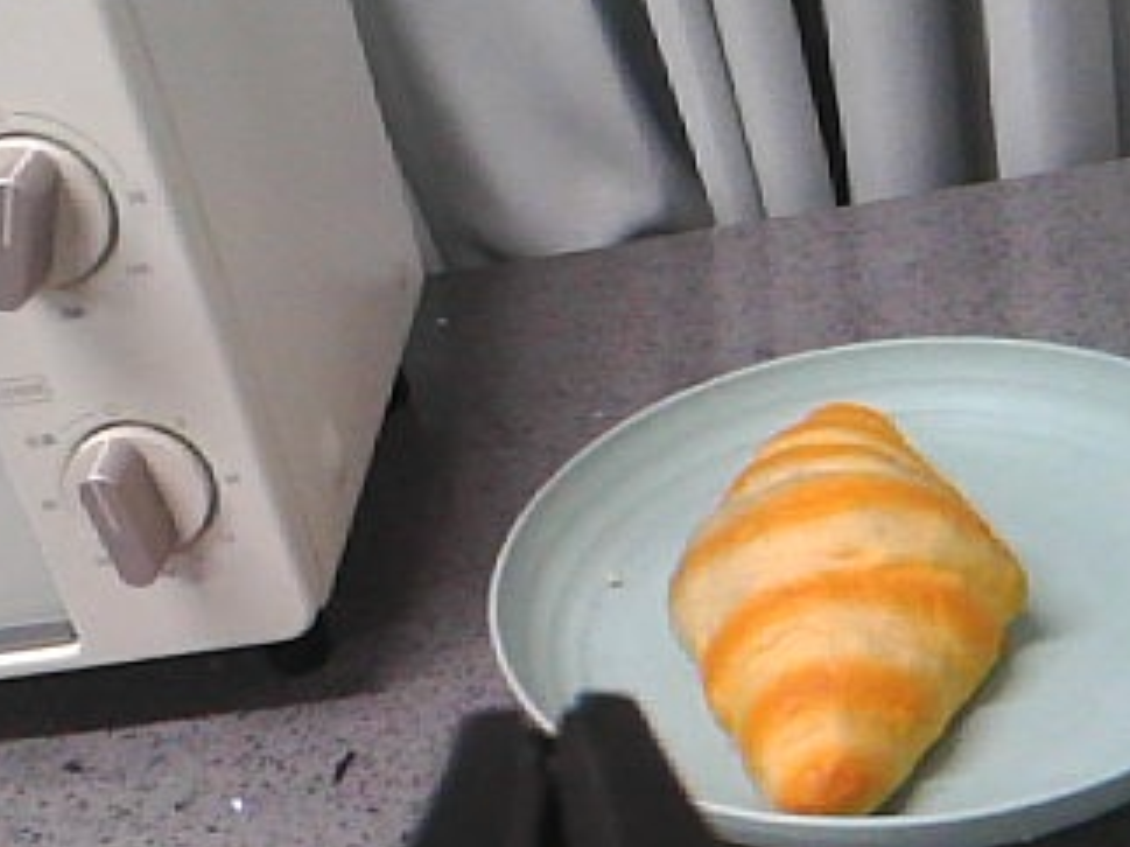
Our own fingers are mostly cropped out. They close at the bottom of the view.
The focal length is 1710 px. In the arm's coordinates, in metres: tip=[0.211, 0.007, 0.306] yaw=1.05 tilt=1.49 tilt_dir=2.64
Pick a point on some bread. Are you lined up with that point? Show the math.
Bread: at (848, 600)
Spot straight below the gripper: below the picture
Error right in the picture ≈ 0.032 m
Error up in the picture ≈ 0.228 m
Picture right, in the arm's axes = (cos(yaw), sin(yaw)) = (cos(1.05), sin(1.05)) = (0.498, 0.867)
Picture up, in the arm's axes = (-sin(yaw), cos(yaw)) = (-0.867, 0.498)
Move = error right × picture right + error up × picture up = 0.032 × (0.498, 0.867) + 0.228 × (-0.867, 0.498) = (-0.182, 0.141) m
New position = tip + move = (0.211, 0.007) + (-0.182, 0.141) = (0.029, 0.148) m
Distance to move = √((-0.182)² + 0.141²) = 0.230 m
Lined up (within 0.02 m)? 0.230 ≥ 0.02, so no
